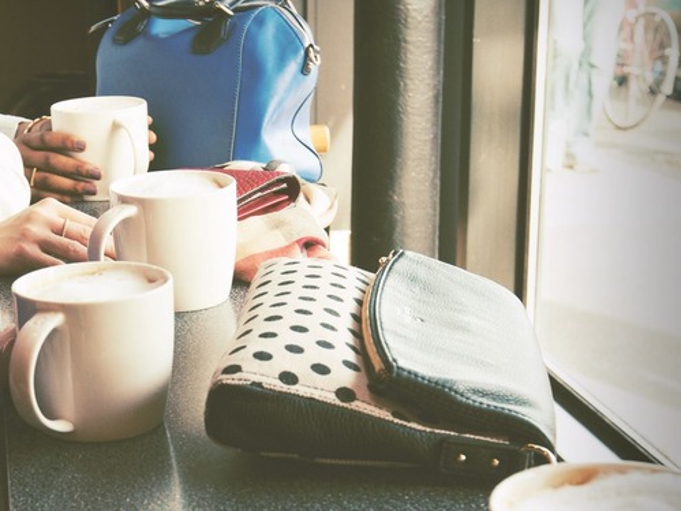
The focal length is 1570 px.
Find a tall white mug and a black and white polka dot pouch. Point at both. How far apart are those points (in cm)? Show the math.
Tall white mug: at (93, 349), depth: about 87.7 cm
Black and white polka dot pouch: at (328, 381), depth: about 84.7 cm
Difference across the image: about 12.9 cm
Depth difference = 87.7 - 84.7 = 3.0 cm
Straight-line distance = sqrt(difference across the image^2 + depth difference^2) = sqrt(12.9^2 + 3.0^2) = 13.2 cm
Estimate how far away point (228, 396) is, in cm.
84.3
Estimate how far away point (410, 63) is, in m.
1.38
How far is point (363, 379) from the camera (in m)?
0.85
